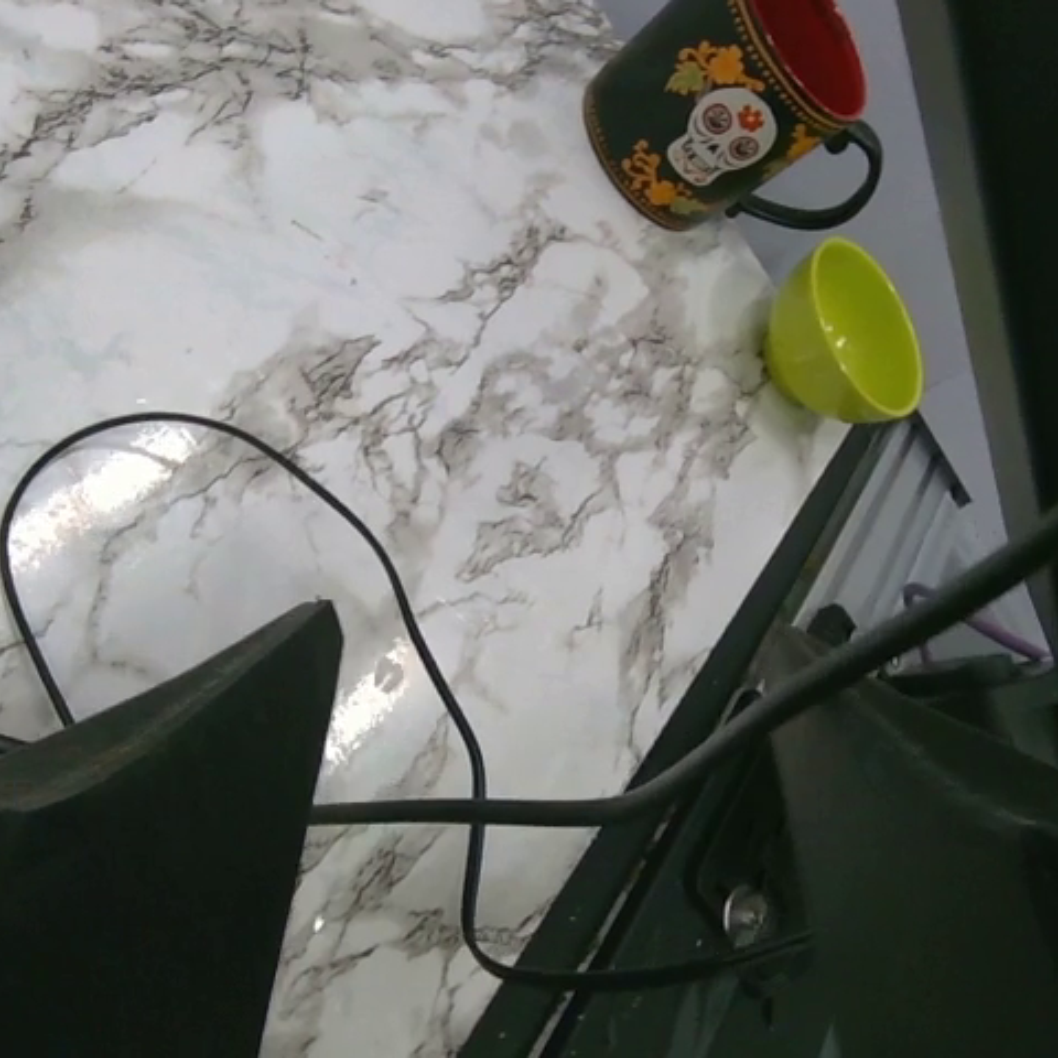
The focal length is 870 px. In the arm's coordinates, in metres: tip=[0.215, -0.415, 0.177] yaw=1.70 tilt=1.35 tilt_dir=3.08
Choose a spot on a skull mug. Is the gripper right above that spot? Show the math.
Skull mug: pixel (732, 100)
Where the gripper would land: (225, 757)
Offset right in the image ≈ 0.160 m
Offset up in the image ≈ 0.315 m
Image right, in the arm's axes = (cos(yaw), sin(yaw)) = (cos(1.70), sin(1.70)) = (-0.129, 0.992)
Image up, in the arm's axes = (-sin(yaw), cos(yaw)) = (-0.992, -0.129)
Move = offset right · image right + offset up · image up = 0.160 · (-0.129, 0.992) + 0.315 · (-0.992, -0.129) = (-0.333, 0.118) m
Goal = tip + move = (0.215, -0.415) + (-0.333, 0.118) = (-0.118, -0.297) m
Length of the move = √((-0.333)² + 0.118²) = 0.353 m
Lined up (within 0.02 m)? 0.353 ≥ 0.02, so no
